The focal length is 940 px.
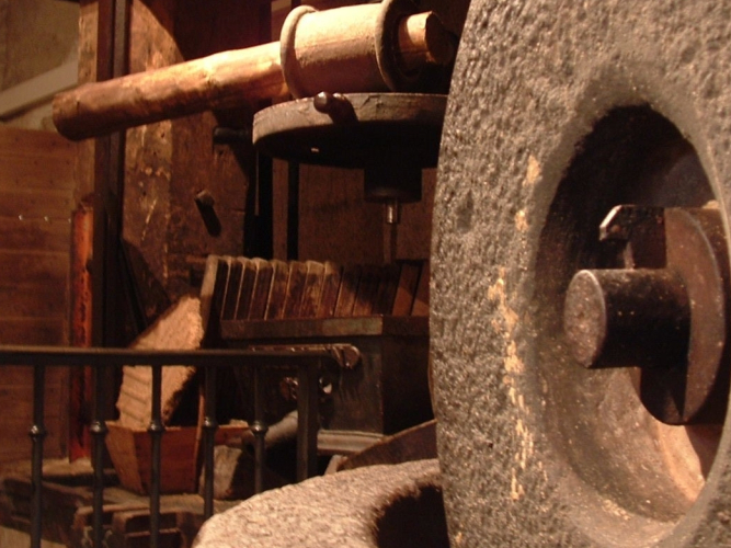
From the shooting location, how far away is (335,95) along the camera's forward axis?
8.97 ft

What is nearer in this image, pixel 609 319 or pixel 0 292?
pixel 609 319

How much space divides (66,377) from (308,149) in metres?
2.35

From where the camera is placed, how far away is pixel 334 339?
10.4 feet

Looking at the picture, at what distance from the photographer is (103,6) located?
432 cm

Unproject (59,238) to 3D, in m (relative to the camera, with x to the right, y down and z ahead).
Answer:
(-1.98, -0.23, 6.00)

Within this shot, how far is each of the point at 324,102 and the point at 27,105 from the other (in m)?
5.54

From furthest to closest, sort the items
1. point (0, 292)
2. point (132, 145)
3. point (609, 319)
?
1. point (0, 292)
2. point (132, 145)
3. point (609, 319)

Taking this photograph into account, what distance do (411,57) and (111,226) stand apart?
1.97 metres

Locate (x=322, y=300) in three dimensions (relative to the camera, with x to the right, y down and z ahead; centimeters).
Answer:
(-16, 10, 360)

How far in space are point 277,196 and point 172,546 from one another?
3.38 meters

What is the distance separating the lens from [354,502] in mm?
1298

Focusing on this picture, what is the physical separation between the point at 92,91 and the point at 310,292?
1.26 m

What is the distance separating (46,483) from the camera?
390cm

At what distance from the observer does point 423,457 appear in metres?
2.58

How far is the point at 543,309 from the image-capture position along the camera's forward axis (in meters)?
0.98

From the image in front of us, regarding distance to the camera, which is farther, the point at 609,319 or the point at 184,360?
the point at 184,360

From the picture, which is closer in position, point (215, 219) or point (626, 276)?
point (626, 276)

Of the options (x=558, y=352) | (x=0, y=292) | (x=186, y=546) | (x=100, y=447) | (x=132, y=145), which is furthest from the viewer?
(x=0, y=292)

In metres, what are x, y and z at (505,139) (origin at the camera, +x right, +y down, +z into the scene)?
(0.15, -0.15, 1.02)

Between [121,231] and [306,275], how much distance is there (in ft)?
3.50

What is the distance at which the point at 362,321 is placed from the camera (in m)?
3.06

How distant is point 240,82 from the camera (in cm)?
343
